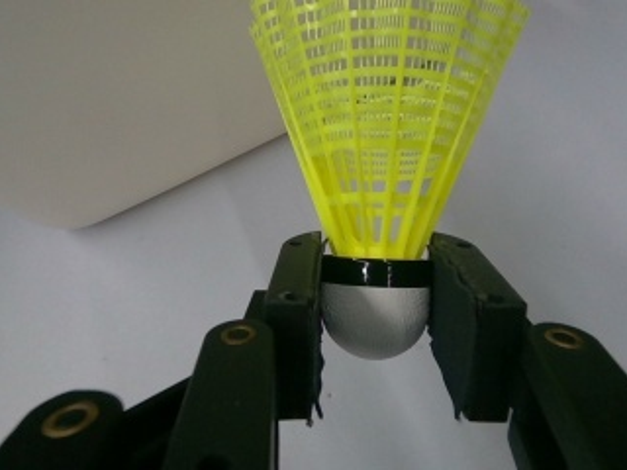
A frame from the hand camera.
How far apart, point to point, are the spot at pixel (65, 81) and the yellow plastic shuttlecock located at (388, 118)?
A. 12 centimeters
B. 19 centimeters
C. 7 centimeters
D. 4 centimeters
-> A
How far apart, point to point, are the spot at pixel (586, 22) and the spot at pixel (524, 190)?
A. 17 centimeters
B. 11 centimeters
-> B
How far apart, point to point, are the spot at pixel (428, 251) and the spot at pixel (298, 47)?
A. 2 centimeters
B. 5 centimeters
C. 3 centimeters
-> B
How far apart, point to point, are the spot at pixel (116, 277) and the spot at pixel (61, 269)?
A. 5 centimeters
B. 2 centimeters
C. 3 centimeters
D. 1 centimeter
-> C
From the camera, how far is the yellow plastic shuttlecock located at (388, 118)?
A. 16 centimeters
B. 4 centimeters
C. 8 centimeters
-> C
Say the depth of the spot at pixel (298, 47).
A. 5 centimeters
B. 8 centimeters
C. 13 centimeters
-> B
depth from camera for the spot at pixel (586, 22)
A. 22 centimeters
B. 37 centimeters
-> A
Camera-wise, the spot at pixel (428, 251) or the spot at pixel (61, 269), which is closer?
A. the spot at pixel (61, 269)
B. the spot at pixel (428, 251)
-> B
